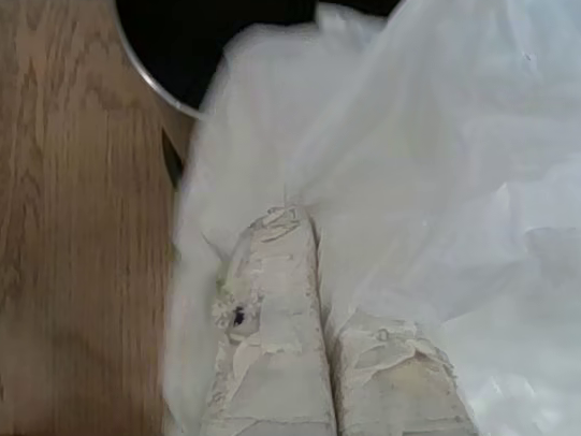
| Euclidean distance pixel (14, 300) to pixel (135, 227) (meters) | 0.136 |
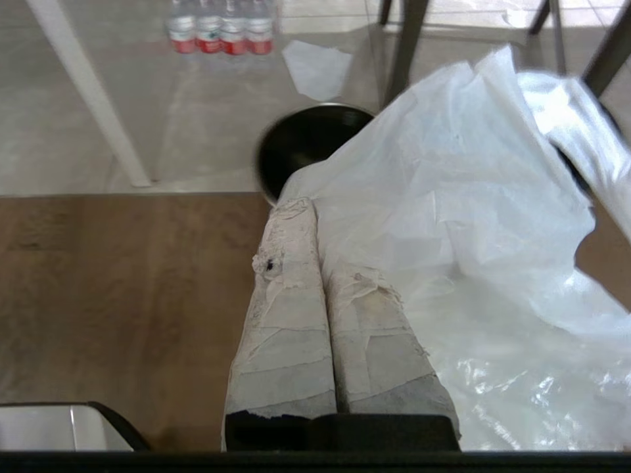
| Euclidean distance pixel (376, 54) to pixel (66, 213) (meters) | 0.850 |
